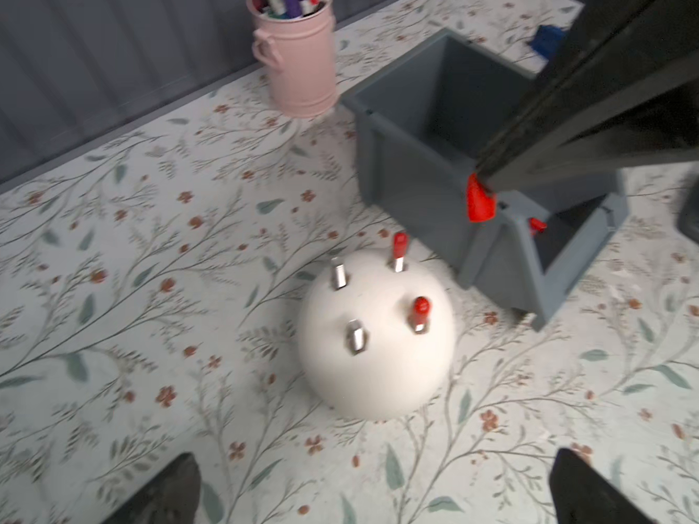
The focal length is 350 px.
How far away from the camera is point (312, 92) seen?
0.469 metres

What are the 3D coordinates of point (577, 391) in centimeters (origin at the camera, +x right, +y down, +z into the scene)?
(20.2, 10.7, 29.8)

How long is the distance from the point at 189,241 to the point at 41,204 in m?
0.195

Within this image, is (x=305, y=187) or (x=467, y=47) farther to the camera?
(x=305, y=187)

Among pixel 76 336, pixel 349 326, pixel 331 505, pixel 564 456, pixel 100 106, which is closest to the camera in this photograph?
pixel 564 456

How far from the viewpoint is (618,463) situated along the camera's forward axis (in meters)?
0.269

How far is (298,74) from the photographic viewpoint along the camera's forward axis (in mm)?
443

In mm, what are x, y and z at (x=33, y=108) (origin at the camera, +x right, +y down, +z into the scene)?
(-360, -164, 429)

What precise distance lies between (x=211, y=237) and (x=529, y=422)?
0.358 meters

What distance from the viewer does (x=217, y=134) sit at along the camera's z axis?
1.583 feet

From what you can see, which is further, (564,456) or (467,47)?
(467,47)

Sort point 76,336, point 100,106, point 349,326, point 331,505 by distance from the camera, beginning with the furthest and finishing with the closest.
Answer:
point 100,106, point 76,336, point 331,505, point 349,326

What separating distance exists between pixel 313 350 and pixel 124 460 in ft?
0.650

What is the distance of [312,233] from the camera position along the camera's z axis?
39.6 cm

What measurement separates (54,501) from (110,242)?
0.231m

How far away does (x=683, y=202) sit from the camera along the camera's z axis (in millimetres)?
392

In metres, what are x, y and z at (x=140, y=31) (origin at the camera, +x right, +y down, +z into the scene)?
(-0.259, -0.269, 0.461)

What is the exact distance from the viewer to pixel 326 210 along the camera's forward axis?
1.346 feet

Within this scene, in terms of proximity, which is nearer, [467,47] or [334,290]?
[334,290]

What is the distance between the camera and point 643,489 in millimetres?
259

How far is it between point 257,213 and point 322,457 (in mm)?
252

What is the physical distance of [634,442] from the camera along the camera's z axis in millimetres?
275

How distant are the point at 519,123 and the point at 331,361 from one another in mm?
164
